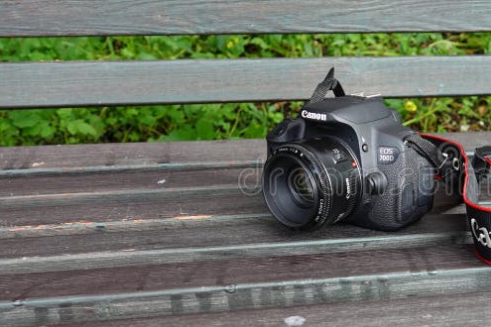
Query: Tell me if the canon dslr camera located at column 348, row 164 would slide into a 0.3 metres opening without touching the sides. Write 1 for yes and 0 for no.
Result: 1
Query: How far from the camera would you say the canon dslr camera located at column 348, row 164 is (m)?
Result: ~0.834 metres.
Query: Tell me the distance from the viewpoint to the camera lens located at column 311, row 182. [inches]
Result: ~31.8 inches.
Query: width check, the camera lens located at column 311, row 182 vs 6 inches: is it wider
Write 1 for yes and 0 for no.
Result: 0
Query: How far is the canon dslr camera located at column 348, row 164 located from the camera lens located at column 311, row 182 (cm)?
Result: ~3.9 centimetres.
